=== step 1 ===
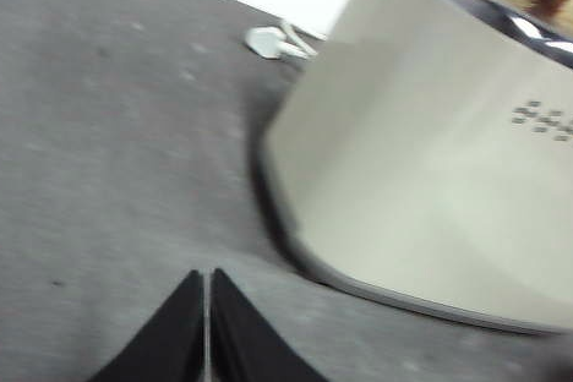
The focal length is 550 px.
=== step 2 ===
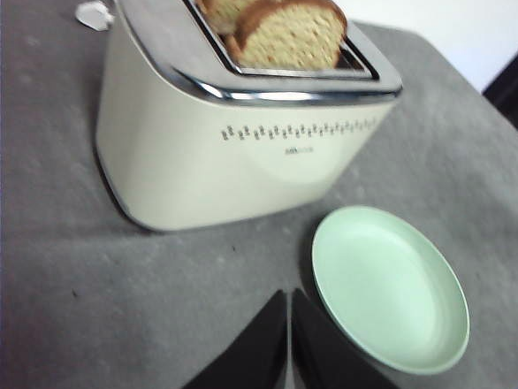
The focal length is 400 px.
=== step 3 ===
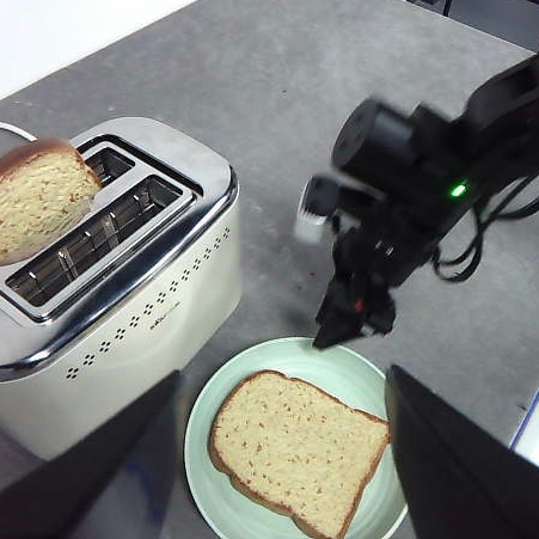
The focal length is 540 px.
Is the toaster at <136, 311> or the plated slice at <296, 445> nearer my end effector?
the toaster
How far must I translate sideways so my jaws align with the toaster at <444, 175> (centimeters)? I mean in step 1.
right 12 centimeters
